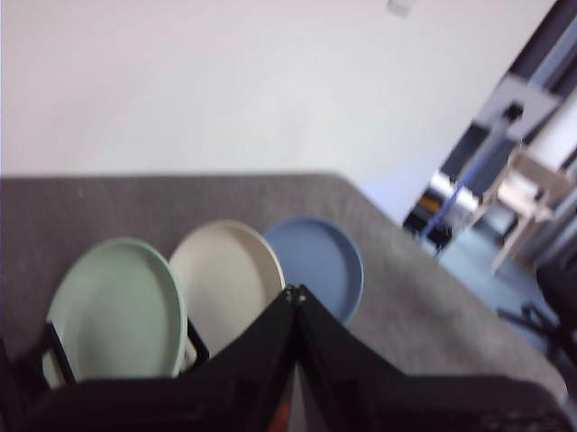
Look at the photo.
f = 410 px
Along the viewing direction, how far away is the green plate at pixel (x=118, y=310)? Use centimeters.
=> 45.7 centimetres
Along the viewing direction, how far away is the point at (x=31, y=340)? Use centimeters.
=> 49.6 centimetres
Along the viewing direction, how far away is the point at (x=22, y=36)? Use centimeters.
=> 56.0 centimetres
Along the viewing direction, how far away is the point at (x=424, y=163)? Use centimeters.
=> 149.0 centimetres
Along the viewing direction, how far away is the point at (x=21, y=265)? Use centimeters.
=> 56.8 centimetres
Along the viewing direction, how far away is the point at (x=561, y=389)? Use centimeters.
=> 82.5 centimetres
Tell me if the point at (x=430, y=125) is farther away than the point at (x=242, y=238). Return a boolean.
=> true
